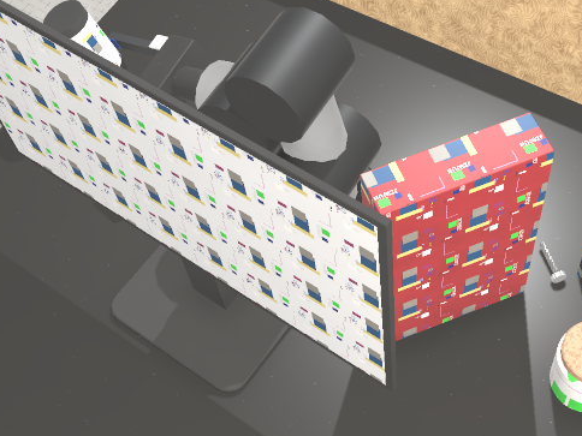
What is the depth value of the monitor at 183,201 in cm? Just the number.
106

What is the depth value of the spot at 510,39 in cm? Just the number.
160

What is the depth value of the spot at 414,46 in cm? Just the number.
152

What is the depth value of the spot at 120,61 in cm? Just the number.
144

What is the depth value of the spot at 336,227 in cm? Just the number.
86

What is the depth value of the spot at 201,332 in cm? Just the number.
131

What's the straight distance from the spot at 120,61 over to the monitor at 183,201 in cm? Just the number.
45

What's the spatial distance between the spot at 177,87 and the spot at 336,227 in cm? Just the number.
52

